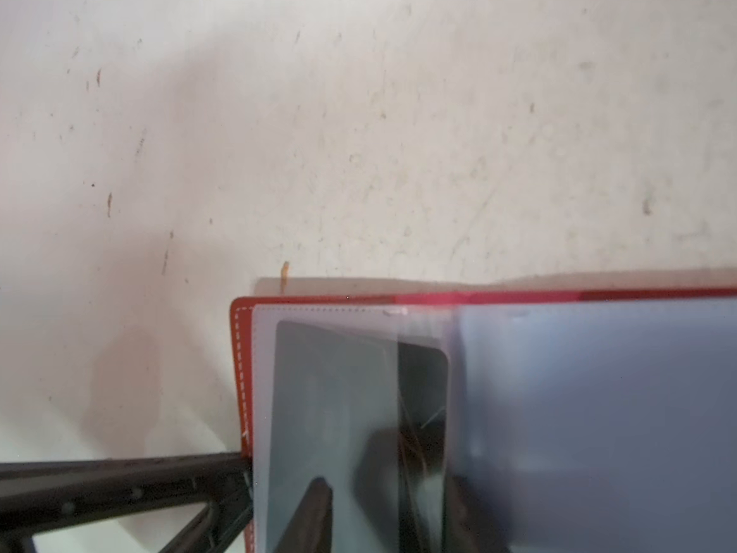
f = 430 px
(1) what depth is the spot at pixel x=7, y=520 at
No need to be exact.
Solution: 10 cm.
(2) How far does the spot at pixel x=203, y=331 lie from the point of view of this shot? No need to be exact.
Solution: 16 cm.
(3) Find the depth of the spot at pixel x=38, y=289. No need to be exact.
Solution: 25 cm.
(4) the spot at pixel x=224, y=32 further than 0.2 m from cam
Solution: No.
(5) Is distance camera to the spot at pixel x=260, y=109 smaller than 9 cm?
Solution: No.
